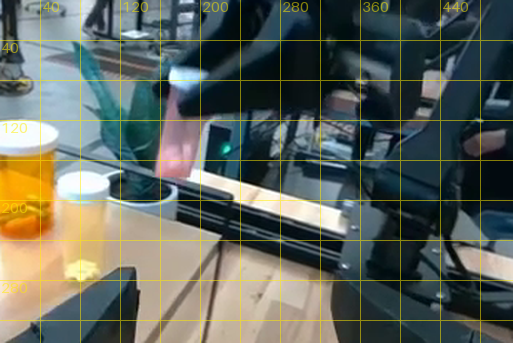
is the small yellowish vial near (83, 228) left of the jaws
yes
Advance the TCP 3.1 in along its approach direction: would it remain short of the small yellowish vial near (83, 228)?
yes
